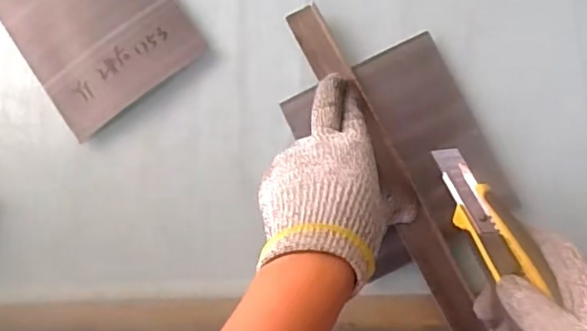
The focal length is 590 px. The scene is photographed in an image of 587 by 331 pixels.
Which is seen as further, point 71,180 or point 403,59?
point 71,180

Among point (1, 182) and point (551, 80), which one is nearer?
point (551, 80)

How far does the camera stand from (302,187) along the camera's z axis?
1.220 ft

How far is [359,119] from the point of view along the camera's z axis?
1.387 feet

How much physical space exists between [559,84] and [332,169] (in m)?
0.215

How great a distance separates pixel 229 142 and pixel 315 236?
181mm

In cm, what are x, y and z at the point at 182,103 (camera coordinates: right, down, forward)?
(-9.1, -5.3, 51.0)

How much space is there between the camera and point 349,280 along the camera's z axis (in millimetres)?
336

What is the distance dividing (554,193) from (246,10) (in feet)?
0.968

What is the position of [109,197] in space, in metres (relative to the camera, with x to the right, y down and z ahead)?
(-0.147, 0.025, 0.509)

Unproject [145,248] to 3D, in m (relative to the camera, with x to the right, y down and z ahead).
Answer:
(-0.116, 0.066, 0.498)

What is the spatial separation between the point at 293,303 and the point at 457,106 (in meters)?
0.218

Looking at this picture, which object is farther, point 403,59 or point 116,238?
point 116,238

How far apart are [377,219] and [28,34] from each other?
33.8cm

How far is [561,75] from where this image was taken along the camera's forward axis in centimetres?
45.0

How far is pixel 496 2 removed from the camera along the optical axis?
0.463 metres

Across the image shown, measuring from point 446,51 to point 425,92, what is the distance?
4.9cm

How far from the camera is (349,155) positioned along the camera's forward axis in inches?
14.97

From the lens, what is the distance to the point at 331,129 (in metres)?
0.404

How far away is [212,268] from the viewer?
0.492m

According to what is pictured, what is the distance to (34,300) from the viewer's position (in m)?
0.508
